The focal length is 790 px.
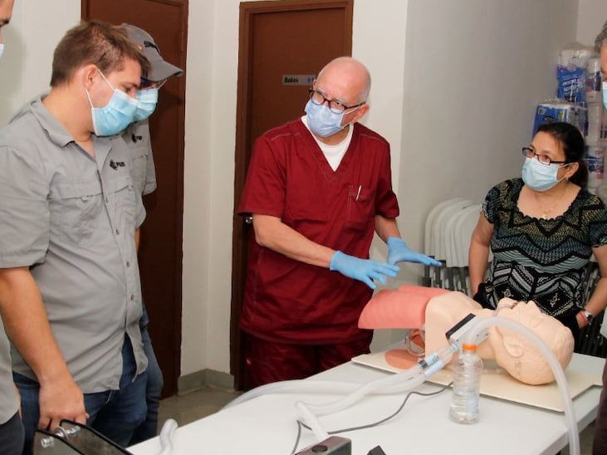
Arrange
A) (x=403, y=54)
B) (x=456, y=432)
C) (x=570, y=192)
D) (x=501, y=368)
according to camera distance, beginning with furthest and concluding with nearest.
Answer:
(x=403, y=54), (x=570, y=192), (x=501, y=368), (x=456, y=432)

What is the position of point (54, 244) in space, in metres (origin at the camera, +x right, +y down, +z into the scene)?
(-0.59, 0.04, 1.86)

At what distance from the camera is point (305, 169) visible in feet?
8.81

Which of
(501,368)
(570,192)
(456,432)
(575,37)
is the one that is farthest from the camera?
(575,37)

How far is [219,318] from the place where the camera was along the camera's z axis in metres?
4.28

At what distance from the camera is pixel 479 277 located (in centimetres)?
292

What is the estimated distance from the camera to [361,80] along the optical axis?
265 centimetres

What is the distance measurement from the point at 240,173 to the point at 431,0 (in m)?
1.28

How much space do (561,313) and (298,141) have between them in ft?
3.43

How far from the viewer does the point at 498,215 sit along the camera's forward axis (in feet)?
8.94

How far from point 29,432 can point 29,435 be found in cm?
2

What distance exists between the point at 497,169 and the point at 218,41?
185 centimetres

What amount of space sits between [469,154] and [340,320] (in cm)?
200

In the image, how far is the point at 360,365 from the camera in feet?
7.38

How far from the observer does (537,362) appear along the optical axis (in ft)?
6.41

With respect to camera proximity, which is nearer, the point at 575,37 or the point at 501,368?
the point at 501,368

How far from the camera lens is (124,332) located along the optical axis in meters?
2.02

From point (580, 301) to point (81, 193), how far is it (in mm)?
1684

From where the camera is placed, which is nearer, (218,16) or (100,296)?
(100,296)

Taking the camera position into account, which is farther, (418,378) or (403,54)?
(403,54)

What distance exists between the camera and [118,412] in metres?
2.09

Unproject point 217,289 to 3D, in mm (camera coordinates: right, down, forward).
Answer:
(-468, 336, 4277)

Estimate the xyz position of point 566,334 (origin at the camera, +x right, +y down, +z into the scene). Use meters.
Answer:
(0.67, 0.27, 2.00)
